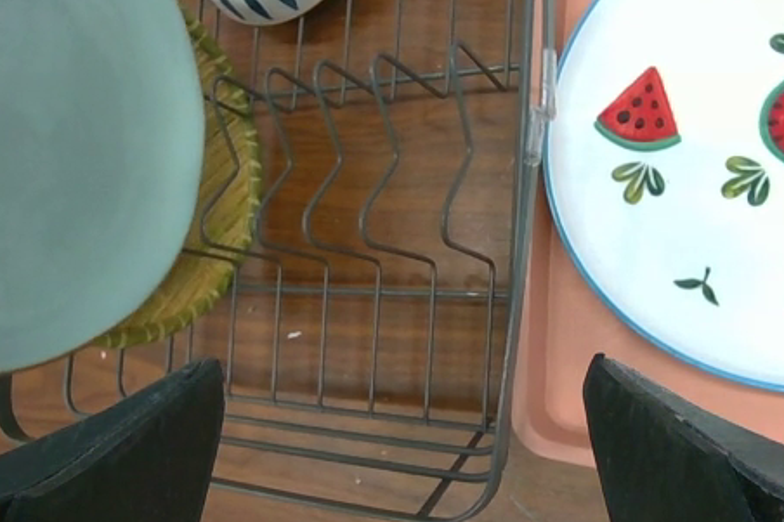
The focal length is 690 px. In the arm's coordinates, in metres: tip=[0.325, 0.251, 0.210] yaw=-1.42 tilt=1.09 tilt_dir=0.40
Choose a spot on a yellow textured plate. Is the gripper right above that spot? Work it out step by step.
Yellow textured plate: pixel (198, 280)
Going straight down, the gripper lands at: (571, 385)
Offset right in the picture ≈ -0.193 m
Offset up in the picture ≈ 0.058 m
Picture right, in the arm's axes = (cos(yaw), sin(yaw)) = (cos(-1.42), sin(-1.42)) = (0.150, -0.989)
Picture up, in the arm's axes = (-sin(yaw), cos(yaw)) = (0.989, 0.150)
Move = offset right × picture right + offset up × picture up = -0.193 × (0.150, -0.989) + 0.058 × (0.989, 0.150) = (0.028, 0.200) m
New position = tip + move = (0.325, 0.251) + (0.028, 0.200) = (0.353, 0.451) m
Distance to move = √(0.028² + 0.200²) = 0.202 m
Lined up (within 0.02 m)? 0.202 ≥ 0.02, so no
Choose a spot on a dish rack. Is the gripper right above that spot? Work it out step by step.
Dish rack: pixel (361, 332)
Going straight down, the gripper lands at: (571, 385)
Offset right in the picture ≈ -0.116 m
Offset up in the picture ≈ 0.030 m
Picture right, in the arm's axes = (cos(yaw), sin(yaw)) = (cos(-1.42), sin(-1.42)) = (0.150, -0.989)
Picture up, in the arm's axes = (-sin(yaw), cos(yaw)) = (0.989, 0.150)
Move = offset right × picture right + offset up × picture up = -0.116 × (0.150, -0.989) + 0.030 × (0.989, 0.150) = (0.012, 0.119) m
New position = tip + move = (0.325, 0.251) + (0.012, 0.119) = (0.337, 0.370) m
Distance to move = √(0.012² + 0.119²) = 0.120 m
Lined up (within 0.02 m)? 0.120 ≥ 0.02, so no
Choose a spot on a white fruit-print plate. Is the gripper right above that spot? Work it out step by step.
White fruit-print plate: pixel (746, 160)
Going straight down, the gripper lands at: (571, 385)
Offset right in the picture ≈ 0.076 m
Offset up in the picture ≈ 0.090 m
Picture right, in the arm's axes = (cos(yaw), sin(yaw)) = (cos(-1.42), sin(-1.42)) = (0.150, -0.989)
Picture up, in the arm's axes = (-sin(yaw), cos(yaw)) = (0.989, 0.150)
Move = offset right × picture right + offset up × picture up = 0.076 × (0.150, -0.989) + 0.090 × (0.989, 0.150) = (0.100, -0.062) m
New position = tip + move = (0.325, 0.251) + (0.100, -0.062) = (0.425, 0.189) m
Distance to move = √(0.100² + (-0.062)²) = 0.118 m
Lined up (within 0.02 m)? 0.118 ≥ 0.02, so no
